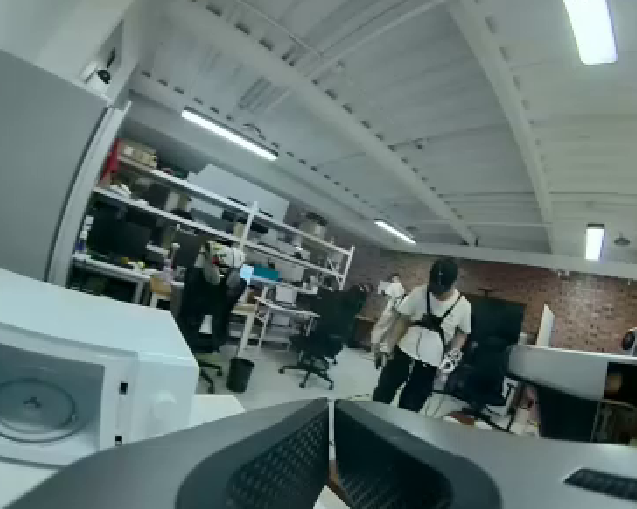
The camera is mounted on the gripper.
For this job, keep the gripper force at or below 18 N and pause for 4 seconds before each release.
<question>Work out how far the spot at pixel (273,362) is from the camera's viewpoint. (in meters)</question>
<answer>3.22 meters.</answer>
<question>Which has more distance from the camera: the person at (420,333) or the spot at pixel (426,167)?</question>
<answer>The spot at pixel (426,167).</answer>
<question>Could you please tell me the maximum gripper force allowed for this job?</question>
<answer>18 N</answer>
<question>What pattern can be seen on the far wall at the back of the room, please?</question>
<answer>Reddish-brown brick pattern</answer>
<question>farther from camera: the spot at pixel (408,107) or the spot at pixel (363,251)?</question>
<answer>The spot at pixel (363,251).</answer>
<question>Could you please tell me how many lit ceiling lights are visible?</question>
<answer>Four lights</answer>
<question>Looking at this photo, what's the depth of the spot at pixel (464,86) (meters)?</question>
<answer>1.64 meters.</answer>
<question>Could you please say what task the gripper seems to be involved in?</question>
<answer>It seems to be working by an open microwave, perhaps to load or unload it.</answer>
